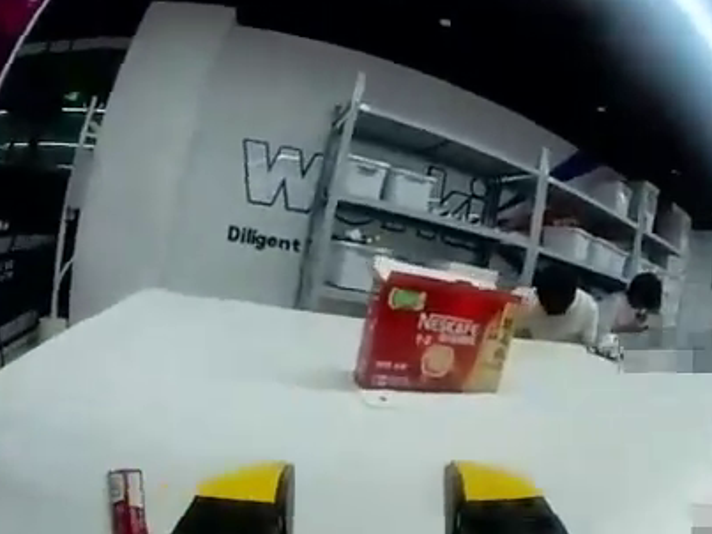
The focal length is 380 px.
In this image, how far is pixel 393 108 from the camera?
2.74 m

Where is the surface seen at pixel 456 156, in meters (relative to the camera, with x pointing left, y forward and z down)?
(-0.728, 2.594, -0.821)

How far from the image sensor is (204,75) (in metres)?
2.13

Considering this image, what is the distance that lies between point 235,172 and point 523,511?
8.719 feet

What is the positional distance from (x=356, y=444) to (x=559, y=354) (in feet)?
3.07

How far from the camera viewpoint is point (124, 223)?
209.0 centimetres

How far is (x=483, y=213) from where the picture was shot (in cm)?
301.9

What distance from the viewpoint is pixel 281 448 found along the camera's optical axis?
1.007ft

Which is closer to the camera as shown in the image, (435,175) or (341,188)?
(341,188)

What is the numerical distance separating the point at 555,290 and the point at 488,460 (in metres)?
1.52

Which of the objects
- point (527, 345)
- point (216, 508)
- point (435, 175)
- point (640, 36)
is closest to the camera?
point (216, 508)

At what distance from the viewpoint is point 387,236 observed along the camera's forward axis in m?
2.80

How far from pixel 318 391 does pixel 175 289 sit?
2306 mm

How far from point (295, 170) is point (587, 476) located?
2554mm

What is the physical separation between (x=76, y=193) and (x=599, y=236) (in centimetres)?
467.1

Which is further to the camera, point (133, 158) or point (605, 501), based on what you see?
point (133, 158)

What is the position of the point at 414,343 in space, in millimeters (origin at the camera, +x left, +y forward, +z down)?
(-81, 510, 107)

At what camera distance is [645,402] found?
0.59 metres

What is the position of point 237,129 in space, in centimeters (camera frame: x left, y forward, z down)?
(84.6, 243.5, -97.6)

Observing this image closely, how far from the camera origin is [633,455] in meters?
0.34

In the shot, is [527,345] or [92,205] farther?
[92,205]

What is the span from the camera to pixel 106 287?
2.09 m

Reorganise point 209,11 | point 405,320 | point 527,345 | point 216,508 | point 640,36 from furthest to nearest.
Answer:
point 209,11 → point 640,36 → point 527,345 → point 405,320 → point 216,508
